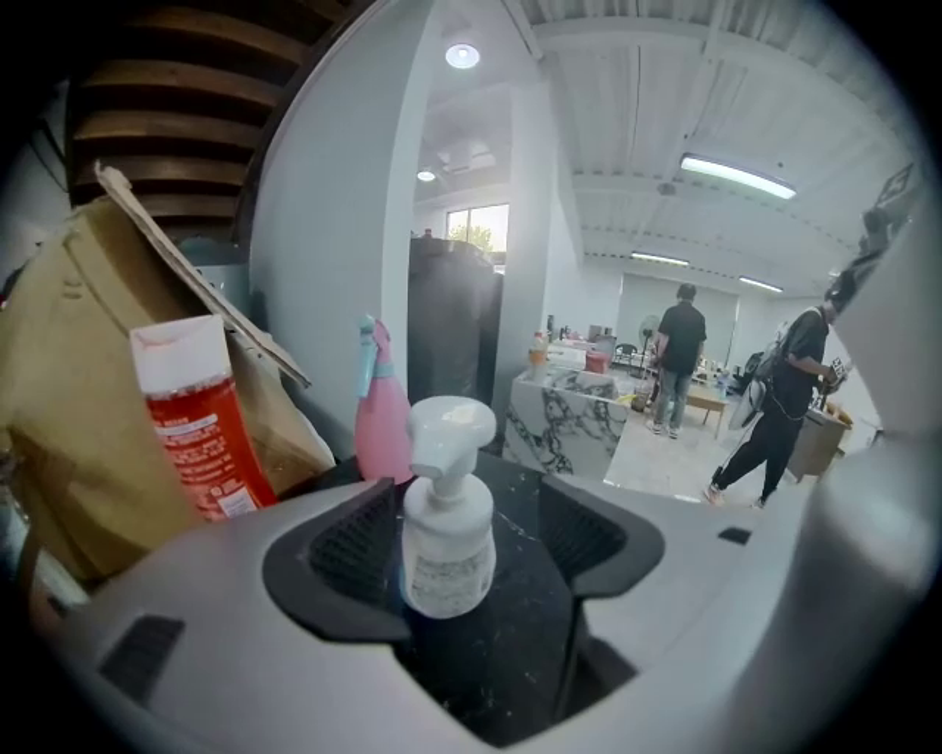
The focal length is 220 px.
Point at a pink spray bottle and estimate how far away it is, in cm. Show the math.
Location: (380, 420)
Endpoints: (358, 400), (407, 399)
Size in pixels = √((407 - 358)² + (400 - 399)²) = 49 px
Actual size ≈ 5.7 cm
Depth = focal length × actual size / size in pixels = 220 × 5.7 / 49 = 25.6 cm
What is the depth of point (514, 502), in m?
0.241
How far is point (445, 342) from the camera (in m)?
0.905
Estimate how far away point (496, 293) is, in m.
1.308
